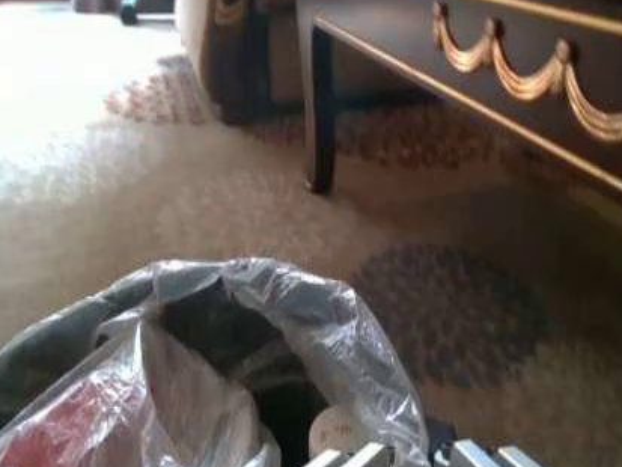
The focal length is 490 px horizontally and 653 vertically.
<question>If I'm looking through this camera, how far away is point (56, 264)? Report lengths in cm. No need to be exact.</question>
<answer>around 98 cm</answer>
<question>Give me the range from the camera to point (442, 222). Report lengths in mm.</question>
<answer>around 1079 mm</answer>
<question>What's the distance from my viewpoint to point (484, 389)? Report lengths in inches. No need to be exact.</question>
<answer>around 27 in</answer>
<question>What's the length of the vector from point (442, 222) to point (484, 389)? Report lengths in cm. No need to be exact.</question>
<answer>around 45 cm</answer>
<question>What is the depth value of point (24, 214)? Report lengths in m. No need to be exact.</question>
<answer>around 1.14 m</answer>
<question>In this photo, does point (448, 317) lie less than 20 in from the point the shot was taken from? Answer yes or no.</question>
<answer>no</answer>
